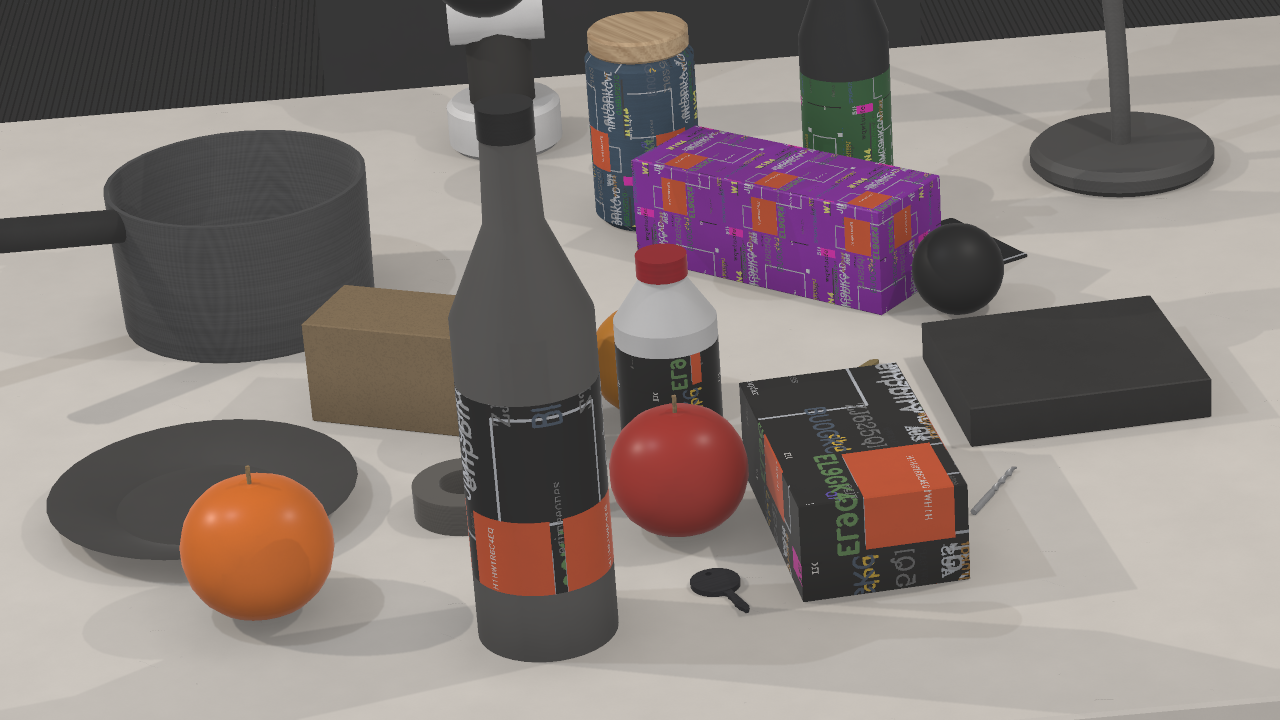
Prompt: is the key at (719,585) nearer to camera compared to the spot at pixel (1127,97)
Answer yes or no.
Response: yes

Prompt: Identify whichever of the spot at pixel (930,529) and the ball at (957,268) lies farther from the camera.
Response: the ball at (957,268)

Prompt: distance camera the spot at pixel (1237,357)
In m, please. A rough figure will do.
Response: 2.1 m

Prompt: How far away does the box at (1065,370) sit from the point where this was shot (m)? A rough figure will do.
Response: 2.1 m

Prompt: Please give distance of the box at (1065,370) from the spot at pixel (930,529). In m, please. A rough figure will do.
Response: 0.2 m

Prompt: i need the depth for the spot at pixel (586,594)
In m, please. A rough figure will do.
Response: 1.8 m

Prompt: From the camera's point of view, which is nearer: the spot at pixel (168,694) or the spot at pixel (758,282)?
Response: the spot at pixel (168,694)

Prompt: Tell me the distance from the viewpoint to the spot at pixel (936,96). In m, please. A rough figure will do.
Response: 2.6 m

